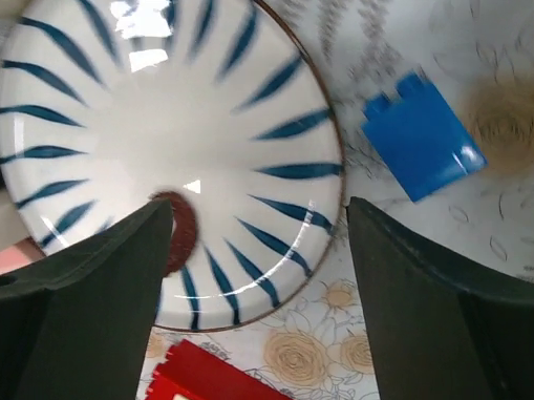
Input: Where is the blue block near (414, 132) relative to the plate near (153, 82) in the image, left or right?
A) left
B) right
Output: B
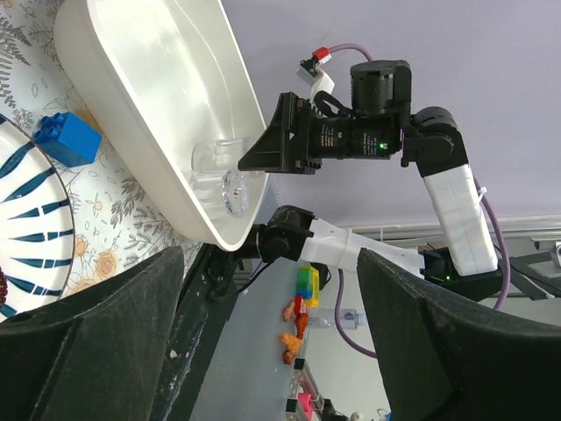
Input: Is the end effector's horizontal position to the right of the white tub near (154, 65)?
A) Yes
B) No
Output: A
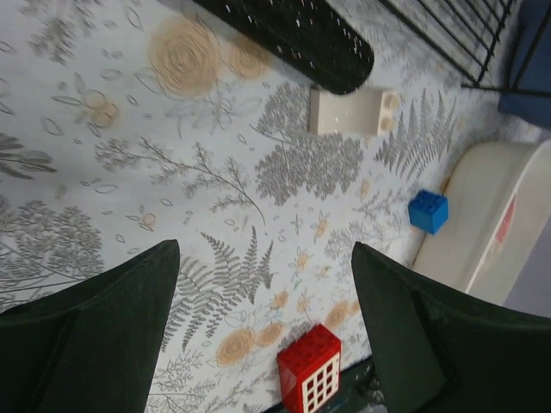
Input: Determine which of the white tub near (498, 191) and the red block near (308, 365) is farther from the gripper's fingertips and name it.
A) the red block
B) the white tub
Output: B
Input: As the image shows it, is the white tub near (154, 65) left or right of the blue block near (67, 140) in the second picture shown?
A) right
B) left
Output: A
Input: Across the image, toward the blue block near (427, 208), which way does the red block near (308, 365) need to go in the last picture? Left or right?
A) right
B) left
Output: A
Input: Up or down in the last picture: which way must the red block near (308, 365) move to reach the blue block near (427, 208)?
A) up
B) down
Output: A
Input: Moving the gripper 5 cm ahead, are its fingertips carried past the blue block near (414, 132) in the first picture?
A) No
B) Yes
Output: B
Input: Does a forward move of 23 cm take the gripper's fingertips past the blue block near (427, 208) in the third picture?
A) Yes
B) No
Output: A
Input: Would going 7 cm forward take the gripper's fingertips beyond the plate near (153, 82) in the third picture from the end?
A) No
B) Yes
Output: A
